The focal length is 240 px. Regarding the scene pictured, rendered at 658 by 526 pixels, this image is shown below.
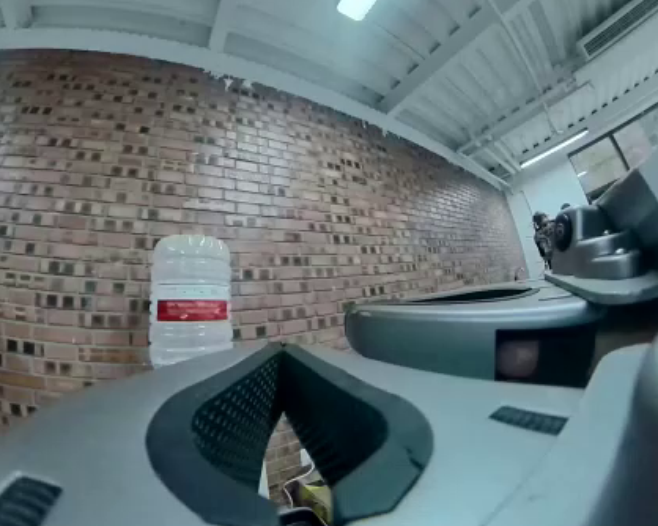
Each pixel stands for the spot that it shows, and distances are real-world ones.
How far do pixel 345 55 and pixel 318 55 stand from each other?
0.219 meters

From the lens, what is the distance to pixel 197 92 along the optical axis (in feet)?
3.763

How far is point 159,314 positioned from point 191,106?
4.236ft

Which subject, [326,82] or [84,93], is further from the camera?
[326,82]

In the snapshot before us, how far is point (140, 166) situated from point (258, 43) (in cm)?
124.9

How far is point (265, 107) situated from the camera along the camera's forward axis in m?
1.446

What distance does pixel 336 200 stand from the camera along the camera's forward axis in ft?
4.899

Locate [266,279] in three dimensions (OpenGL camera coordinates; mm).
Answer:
(-275, -79, -1049)

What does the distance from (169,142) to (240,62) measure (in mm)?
938

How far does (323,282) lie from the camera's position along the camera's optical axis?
4.018 feet

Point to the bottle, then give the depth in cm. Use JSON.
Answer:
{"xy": [192, 300], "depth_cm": 56.7}

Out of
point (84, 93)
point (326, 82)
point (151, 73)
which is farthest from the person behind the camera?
point (326, 82)

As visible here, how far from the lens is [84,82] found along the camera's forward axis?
682mm

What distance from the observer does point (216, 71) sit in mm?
1274

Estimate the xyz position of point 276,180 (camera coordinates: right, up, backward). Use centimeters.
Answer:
(-29.6, 47.1, -127.4)

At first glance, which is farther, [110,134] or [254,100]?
[254,100]

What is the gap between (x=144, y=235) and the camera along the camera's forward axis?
77.9 cm

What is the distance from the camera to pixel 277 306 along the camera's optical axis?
1040 millimetres
